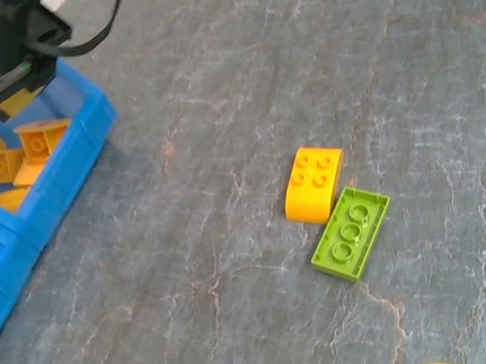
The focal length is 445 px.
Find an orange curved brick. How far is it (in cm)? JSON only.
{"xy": [313, 182], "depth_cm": 32.1}
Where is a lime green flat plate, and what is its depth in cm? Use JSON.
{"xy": [350, 232], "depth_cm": 30.3}
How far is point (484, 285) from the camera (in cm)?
26.4
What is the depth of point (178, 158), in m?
0.406
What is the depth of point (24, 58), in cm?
27.1
